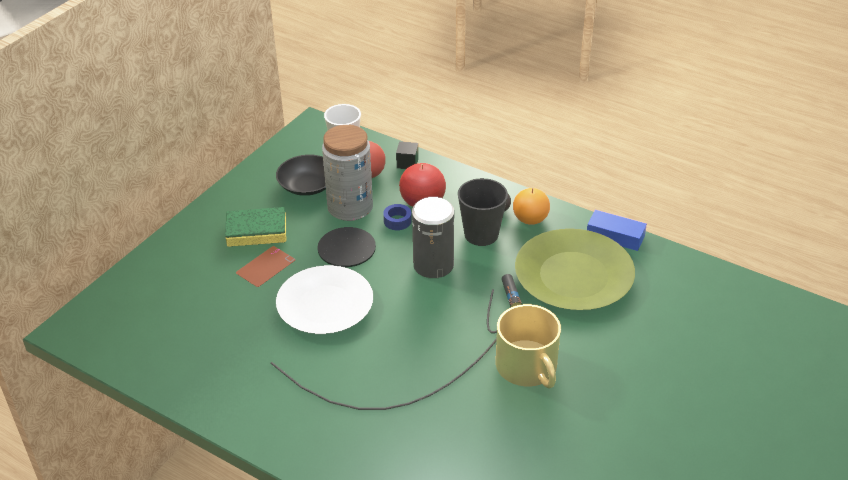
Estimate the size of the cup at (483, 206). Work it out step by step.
Real size ≈ 11.2 cm
Opposite edges: (483, 178), (483, 245)
Size in pixels = 245 − 178 = 67 px
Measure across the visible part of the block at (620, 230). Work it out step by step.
Real size ≈ 9.5 cm
Opposite edges: (588, 222), (643, 237)
Size in pixels = √((643 − 588)² + (237 − 222)²) = 57 px
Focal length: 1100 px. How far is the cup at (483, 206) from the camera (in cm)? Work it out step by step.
Distance = focal length × real size ÷ size in pixels = 1100 × 11.2 ÷ 67 = 183.9 cm
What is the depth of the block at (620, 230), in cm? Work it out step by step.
Distance = focal length × real size ÷ size in pixels = 1100 × 9.5 ÷ 57 = 183.3 cm
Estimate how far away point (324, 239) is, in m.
1.85
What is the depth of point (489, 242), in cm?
183.4
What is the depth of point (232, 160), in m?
2.13
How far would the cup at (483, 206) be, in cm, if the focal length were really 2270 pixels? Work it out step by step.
Distance = focal length × real size ÷ size in pixels = 2270 × 11.2 ÷ 67 = 379.5 cm
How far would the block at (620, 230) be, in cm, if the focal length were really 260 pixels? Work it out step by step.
Distance = focal length × real size ÷ size in pixels = 260 × 9.5 ÷ 57 = 43.3 cm
